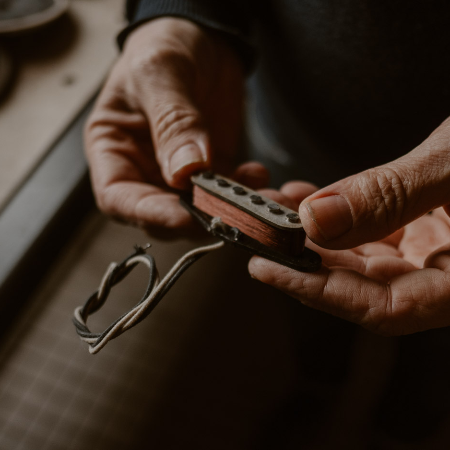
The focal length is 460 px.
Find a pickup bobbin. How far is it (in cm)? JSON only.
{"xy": [250, 221], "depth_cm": 21.5}
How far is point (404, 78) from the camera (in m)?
0.27
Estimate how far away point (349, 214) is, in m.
0.19
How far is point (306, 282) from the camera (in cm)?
21.1
